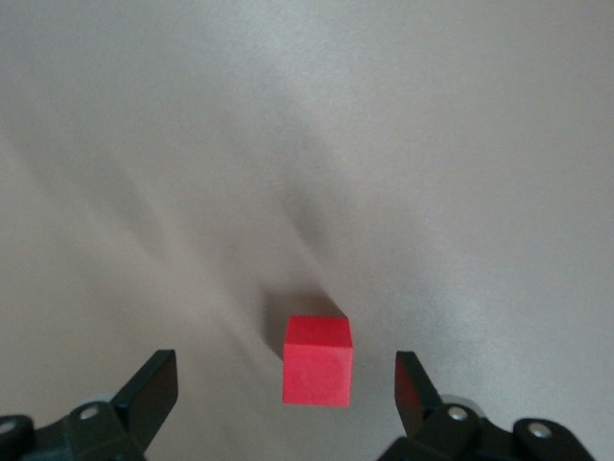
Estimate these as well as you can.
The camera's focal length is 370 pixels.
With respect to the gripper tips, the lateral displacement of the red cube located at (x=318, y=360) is 14 millimetres right.
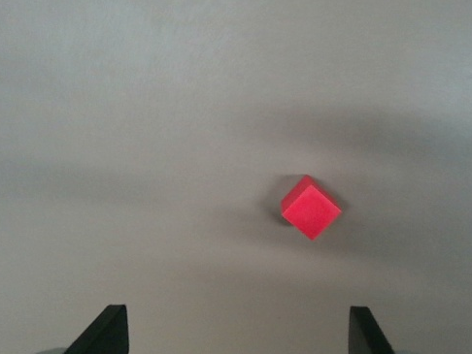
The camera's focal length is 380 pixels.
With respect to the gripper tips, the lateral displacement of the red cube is 47 millimetres right.
